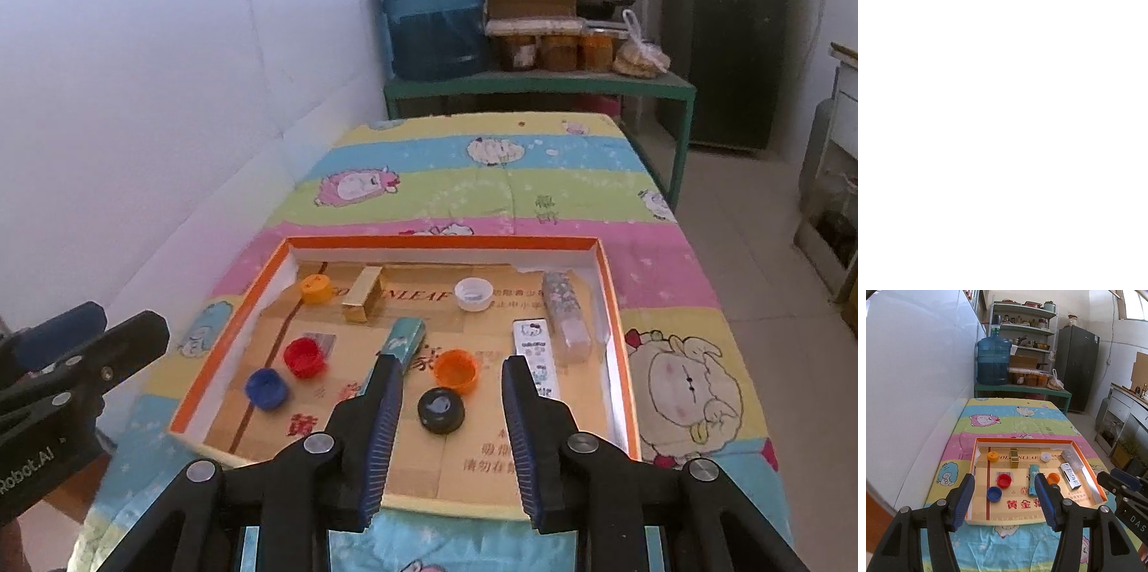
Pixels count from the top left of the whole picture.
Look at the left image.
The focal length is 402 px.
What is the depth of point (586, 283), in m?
0.33
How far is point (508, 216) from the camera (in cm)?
43.3
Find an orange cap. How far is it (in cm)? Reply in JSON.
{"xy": [456, 371], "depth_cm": 26.9}
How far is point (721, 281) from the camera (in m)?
1.04
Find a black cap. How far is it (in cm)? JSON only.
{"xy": [441, 411], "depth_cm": 24.0}
